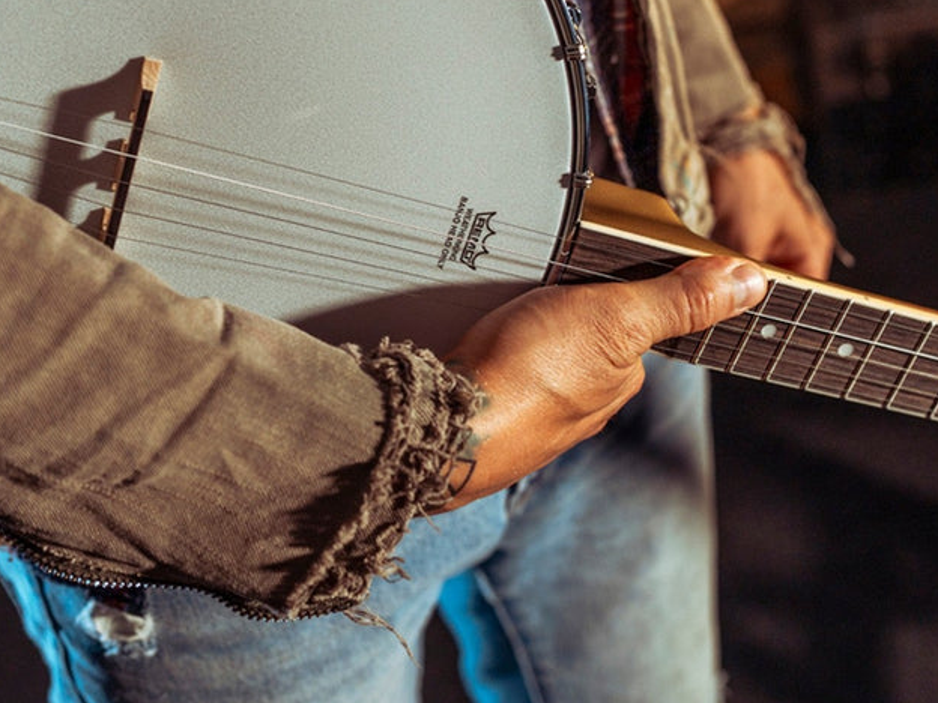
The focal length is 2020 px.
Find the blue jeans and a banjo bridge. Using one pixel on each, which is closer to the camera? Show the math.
Blue jeans: pixel (507, 598), depth ≈ 96.7 cm
Banjo bridge: pixel (128, 152), depth ≈ 77.7 cm
Depths: 77.7 < 96.7
Closer: banjo bridge
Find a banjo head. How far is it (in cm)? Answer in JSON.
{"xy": [247, 15], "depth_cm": 77.7}
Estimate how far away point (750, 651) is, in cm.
128.7
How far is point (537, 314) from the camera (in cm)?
79.3
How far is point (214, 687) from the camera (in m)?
0.828
